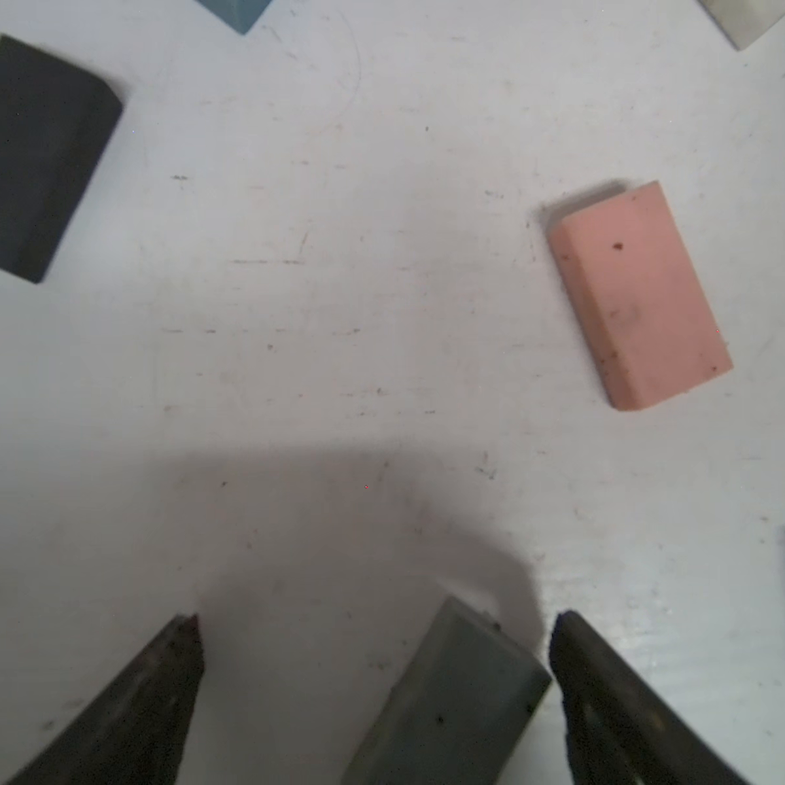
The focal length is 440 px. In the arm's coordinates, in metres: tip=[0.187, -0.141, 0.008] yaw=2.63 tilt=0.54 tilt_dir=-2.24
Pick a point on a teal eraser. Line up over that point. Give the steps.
Teal eraser: at (462, 701)
Where the gripper would land: (369, 624)
Offset right in the picture ~ 0.018 m
Offset up in the picture ~ -0.010 m
Picture right, in the arm's axes = (cos(yaw), sin(yaw)) = (cos(2.63), sin(2.63)) = (-0.872, 0.490)
Picture up, in the arm's axes = (-sin(yaw), cos(yaw)) = (-0.490, -0.872)
Move = offset right * picture right + offset up * picture up = 0.018 * (-0.872, 0.490) + (-0.010) * (-0.490, -0.872) = (-0.011, 0.018) m
New position = tip + move = (0.187, -0.141) + (-0.011, 0.018) = (0.176, -0.123) m
Distance to move = sqrt((-0.011)**2 + 0.018**2) = 0.021 m
Lined up already (within 0.02 m)? 0.021 >= 0.02, so no
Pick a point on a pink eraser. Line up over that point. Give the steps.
Pink eraser: at (637, 296)
Where the gripper would land: (369, 624)
Offset right in the picture ~ 0.059 m
Offset up in the picture ~ 0.069 m
Picture right, in the arm's axes = (cos(yaw), sin(yaw)) = (cos(2.63), sin(2.63)) = (-0.872, 0.490)
Picture up, in the arm's axes = (-sin(yaw), cos(yaw)) = (-0.490, -0.872)
Move = offset right * picture right + offset up * picture up = 0.059 * (-0.872, 0.490) + 0.069 * (-0.490, -0.872) = (-0.085, -0.031) m
New position = tip + move = (0.187, -0.141) + (-0.085, -0.031) = (0.102, -0.172) m
Distance to move = sqrt((-0.085)**2 + (-0.031)**2) = 0.090 m
Lined up already (within 0.02 m)? 0.090 >= 0.02, so no
